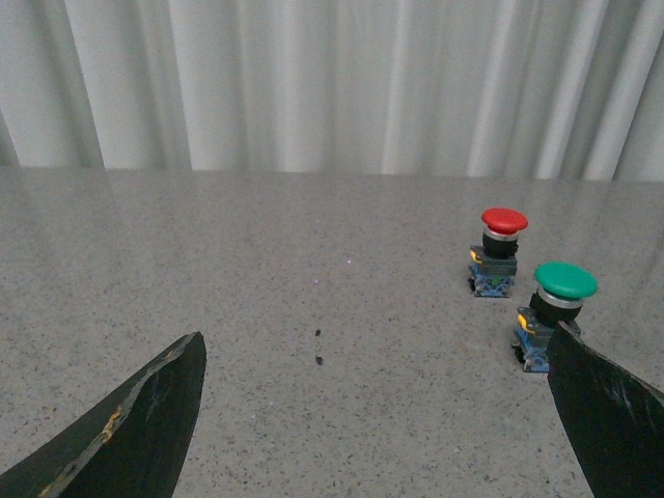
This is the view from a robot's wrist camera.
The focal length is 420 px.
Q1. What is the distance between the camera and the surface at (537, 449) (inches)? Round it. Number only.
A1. 10

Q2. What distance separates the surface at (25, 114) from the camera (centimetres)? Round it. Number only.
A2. 65

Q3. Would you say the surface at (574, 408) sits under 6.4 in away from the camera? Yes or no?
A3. Yes

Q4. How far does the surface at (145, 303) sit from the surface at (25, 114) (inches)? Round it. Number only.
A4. 20

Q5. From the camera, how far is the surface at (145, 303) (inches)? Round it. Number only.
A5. 15

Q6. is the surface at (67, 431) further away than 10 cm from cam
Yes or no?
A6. No

